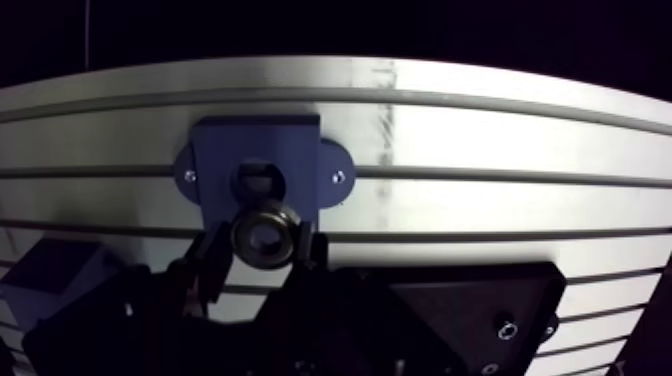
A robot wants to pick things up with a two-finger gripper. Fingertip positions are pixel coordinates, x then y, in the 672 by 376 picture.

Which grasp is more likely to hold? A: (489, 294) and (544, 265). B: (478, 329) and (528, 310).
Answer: B

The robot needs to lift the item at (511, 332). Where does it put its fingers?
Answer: [[484, 335], [523, 312]]

